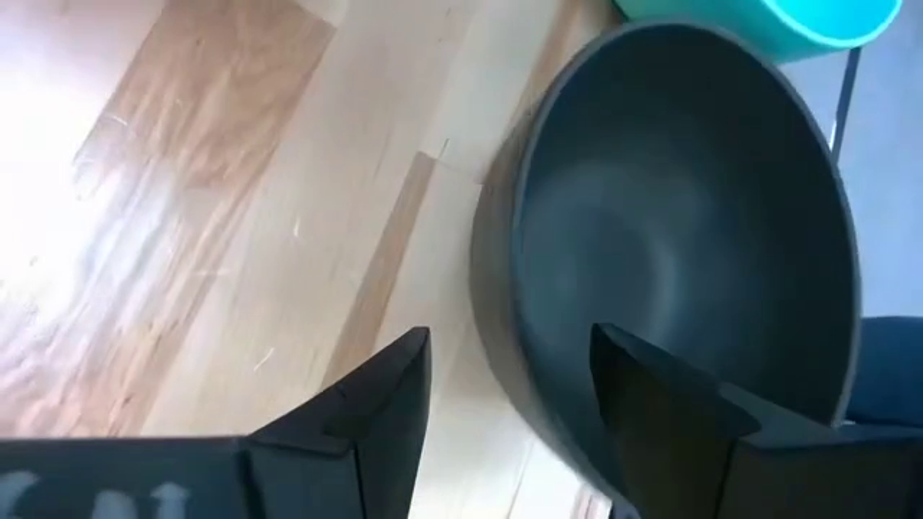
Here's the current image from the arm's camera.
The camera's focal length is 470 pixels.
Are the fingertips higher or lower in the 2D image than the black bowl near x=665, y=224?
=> In the 2D image, the fingertips appear lower than the black bowl near x=665, y=224.
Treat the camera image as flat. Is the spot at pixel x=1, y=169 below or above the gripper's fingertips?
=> In the camera image, the spot at pixel x=1, y=169 is above the gripper's fingertips.
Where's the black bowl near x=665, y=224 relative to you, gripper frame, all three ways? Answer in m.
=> Move the gripper 0.070m right, 0.007m up and 0.085m forward.
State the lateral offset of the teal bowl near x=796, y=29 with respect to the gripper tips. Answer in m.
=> Estimate: 0.102m right.
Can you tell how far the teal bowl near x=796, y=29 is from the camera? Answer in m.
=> I'd say 0.157m.
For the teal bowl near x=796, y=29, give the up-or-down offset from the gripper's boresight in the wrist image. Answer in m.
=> Around 0.077m up, I think.
